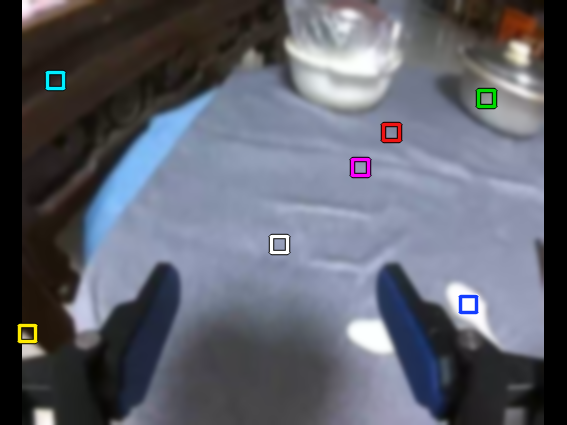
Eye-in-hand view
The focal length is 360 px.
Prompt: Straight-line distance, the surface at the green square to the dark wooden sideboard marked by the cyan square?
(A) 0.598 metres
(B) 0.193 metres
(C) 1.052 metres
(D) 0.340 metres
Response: (A) 0.598 metres

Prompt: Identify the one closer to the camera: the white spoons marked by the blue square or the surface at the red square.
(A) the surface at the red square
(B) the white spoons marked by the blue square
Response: (B) the white spoons marked by the blue square

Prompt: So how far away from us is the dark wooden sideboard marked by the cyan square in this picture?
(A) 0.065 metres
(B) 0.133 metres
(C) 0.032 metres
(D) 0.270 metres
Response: (D) 0.270 metres

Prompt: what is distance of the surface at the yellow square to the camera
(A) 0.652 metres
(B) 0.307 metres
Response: (B) 0.307 metres

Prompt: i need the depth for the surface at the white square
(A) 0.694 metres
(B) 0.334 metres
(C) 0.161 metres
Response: (B) 0.334 metres

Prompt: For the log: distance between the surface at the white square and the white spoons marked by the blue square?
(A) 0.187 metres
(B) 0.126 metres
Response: (A) 0.187 metres

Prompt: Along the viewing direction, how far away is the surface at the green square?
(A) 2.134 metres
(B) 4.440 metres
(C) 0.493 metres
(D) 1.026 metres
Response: (C) 0.493 metres

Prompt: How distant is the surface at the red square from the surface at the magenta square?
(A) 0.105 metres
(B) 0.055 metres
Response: (A) 0.105 metres

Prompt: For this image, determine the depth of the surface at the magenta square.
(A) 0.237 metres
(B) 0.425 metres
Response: (B) 0.425 metres

